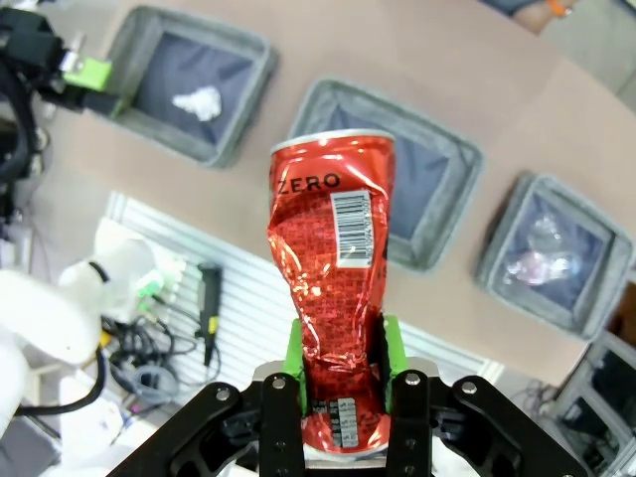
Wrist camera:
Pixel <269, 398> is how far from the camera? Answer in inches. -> 3.9 in
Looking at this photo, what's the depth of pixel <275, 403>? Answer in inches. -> 3.9 in
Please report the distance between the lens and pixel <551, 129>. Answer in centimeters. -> 54.3 cm
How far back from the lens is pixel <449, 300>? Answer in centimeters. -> 62.8 cm
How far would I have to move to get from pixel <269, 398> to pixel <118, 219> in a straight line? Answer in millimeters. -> 852 mm
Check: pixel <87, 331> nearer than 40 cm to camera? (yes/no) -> No
